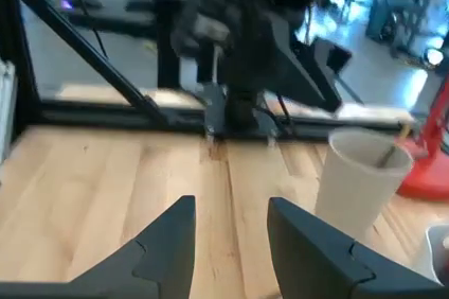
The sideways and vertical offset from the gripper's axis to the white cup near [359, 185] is 0.148 meters right and 0.087 meters down.
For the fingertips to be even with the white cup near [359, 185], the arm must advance 0.226 meters.
